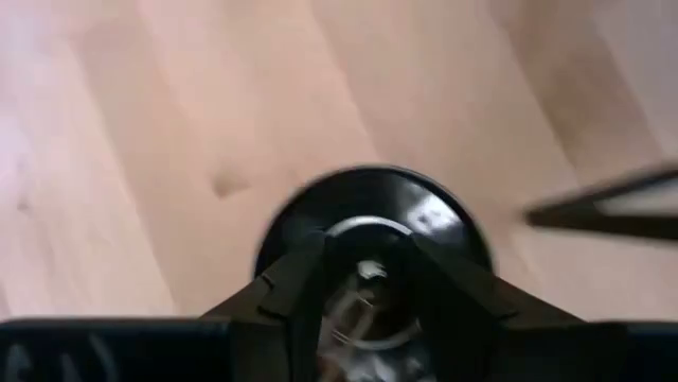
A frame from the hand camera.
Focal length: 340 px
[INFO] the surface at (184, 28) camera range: 20.2 cm.
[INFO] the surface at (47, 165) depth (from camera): 20.3 cm.
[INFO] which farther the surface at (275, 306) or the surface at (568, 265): The surface at (568, 265).
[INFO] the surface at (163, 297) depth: 19.5 cm.
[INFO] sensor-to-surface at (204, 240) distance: 19.5 cm.
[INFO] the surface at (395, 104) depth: 19.3 cm.
